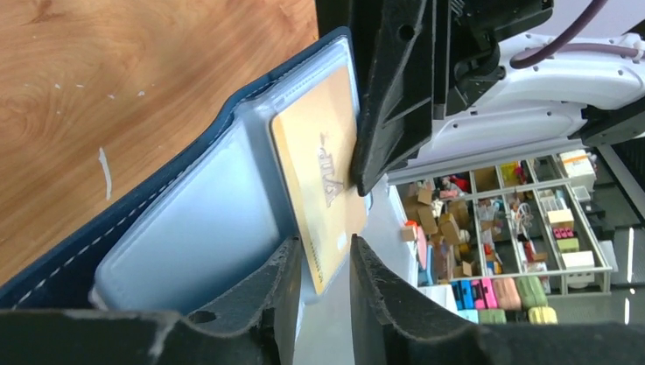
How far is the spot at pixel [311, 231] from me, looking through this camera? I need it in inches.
6.1
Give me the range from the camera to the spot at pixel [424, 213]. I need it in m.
4.610
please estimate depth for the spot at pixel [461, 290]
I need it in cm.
430.1
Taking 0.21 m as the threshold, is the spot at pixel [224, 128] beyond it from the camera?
nope
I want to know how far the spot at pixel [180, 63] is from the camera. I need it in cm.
32.7
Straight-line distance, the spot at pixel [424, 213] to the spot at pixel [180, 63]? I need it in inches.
178.0
